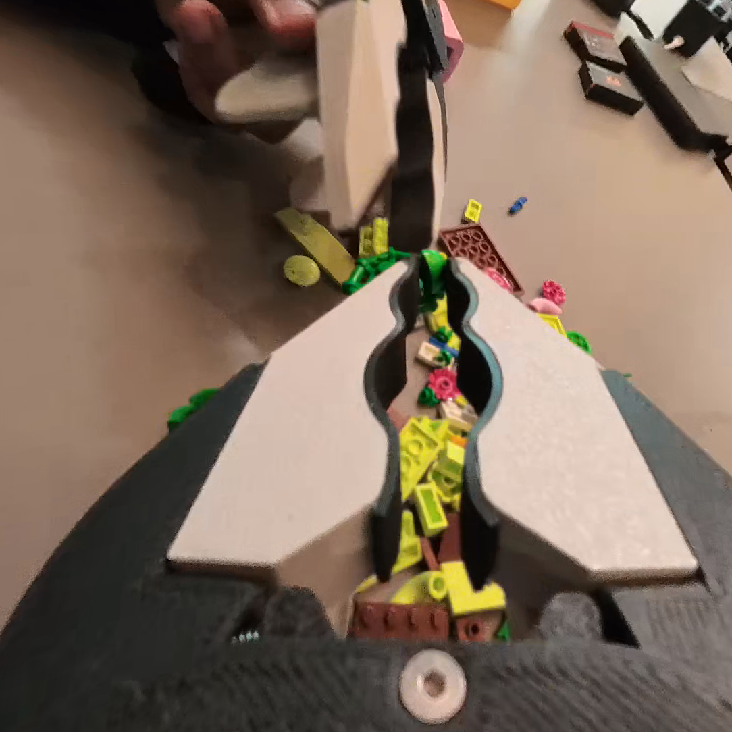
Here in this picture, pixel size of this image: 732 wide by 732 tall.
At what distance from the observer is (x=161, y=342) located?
208 mm

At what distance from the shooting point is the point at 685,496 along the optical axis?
0.227 feet

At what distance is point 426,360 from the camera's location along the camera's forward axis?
0.780ft

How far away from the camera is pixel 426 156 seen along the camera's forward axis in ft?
0.594

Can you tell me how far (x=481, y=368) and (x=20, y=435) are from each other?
150 millimetres

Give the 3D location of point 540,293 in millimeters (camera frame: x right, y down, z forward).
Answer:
(99, -42, 289)

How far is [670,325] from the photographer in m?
0.317

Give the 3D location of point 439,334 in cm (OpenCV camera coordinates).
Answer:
(3.6, -1.6, 24.4)

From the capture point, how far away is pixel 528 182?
13.10 inches

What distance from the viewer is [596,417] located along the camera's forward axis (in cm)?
8.1

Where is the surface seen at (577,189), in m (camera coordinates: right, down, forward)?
(0.149, -0.124, 0.349)

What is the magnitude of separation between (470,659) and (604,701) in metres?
0.012

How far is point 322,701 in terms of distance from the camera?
0.175 feet

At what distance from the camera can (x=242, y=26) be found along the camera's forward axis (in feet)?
0.684
